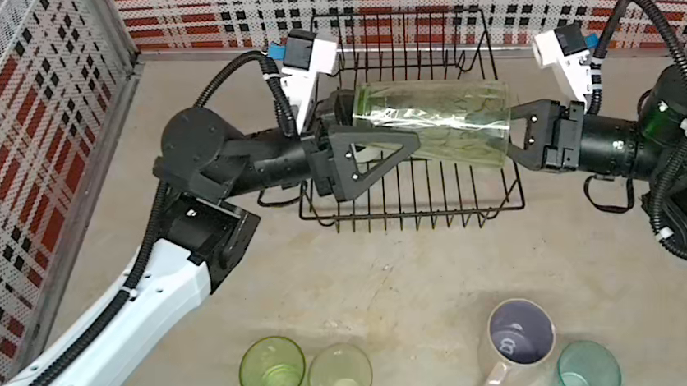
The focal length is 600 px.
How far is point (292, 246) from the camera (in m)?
0.966
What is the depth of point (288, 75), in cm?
55.9
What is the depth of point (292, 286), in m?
0.919
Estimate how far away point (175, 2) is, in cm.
118.2
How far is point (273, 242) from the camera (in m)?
0.969
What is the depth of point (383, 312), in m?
0.898
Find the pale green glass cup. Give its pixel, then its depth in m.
(340, 366), 0.739 m
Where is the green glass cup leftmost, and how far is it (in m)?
(273, 369), 0.831 m
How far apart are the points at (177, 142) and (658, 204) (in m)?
0.417
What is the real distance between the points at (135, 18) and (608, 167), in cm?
98.7
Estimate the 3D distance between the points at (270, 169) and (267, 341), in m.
0.324
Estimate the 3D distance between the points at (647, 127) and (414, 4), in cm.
74.4
